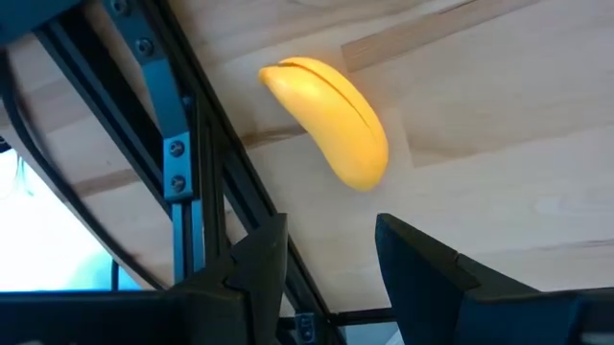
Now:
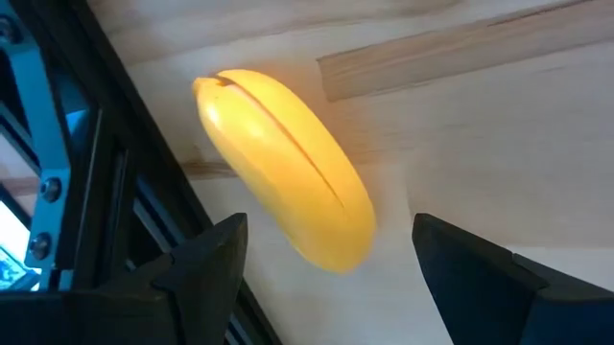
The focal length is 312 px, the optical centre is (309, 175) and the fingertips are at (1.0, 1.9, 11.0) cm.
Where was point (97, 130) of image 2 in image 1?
[198, 110]
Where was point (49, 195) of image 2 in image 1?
[176, 151]
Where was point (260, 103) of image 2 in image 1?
[316, 73]
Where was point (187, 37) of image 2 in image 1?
[250, 44]
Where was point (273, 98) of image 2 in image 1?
[323, 69]
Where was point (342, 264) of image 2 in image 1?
[368, 182]
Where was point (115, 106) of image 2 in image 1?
[205, 96]
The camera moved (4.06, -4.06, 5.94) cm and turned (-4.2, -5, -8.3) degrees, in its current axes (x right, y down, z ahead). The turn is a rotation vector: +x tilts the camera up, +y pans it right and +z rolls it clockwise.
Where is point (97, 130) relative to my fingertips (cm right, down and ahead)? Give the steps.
In image 1: (198, 110)
Lens distortion: small
Without the rotation = (198, 110) rotated by (4.2, 5, 8.3) degrees = (238, 74)
Parallax in x = 238 − 97 = 141 px
Pixels from centre = 238 − 309 = -71 px
Depth = (focal length × move right − pixels from centre × move ahead) / parallax = (312 × 4.06 − (-71) × 5.94) / 141 = (1266.72 − (-421.74)) / 141 = 1688.46 / 141 = 12.0 cm
Right of the camera = (x − centre x) × depth / focal length = (97 − 309) × 12.0 / 312 = -8.2 cm
Down from the camera = (y − centre y) × depth / focal length = (130 − 175) × 12.0 / 312 = -1.7 cm
Offset = (right, down, depth) − fingertips = (-8.2, -1.7, 12.0) − (1.0, 1.9, 11.0) = (-9.2, -3.6, 1.0) cm
Is that point where the fingertips would close? no
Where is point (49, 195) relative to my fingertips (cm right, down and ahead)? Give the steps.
In image 1: (176, 151)
Lens distortion: small
Without the rotation = (176, 151) rotated by (4.2, 5, 8.3) degrees = (212, 112)
Parallax in x = 212 − 49 = 163 px
Pixels from centre = 212 − 309 = -97 px
Depth = (focal length × move right − pixels from centre × move ahead) / parallax = (312 × 4.06 − (-97) × 5.94) / 163 = (1266.72 − (-576.18)) / 163 = 1842.9 / 163 = 11.3 cm
Right of the camera ≈ -9.6 cm
Down from the camera ≈ 0.7 cm
Offset = (right, down, depth) − fingertips = (-9.6, 0.7, 11.3) − (1.0, 1.9, 11.0) = (-10.6, -1.2, 0.3) cm
Is that point where the fingertips would close? no
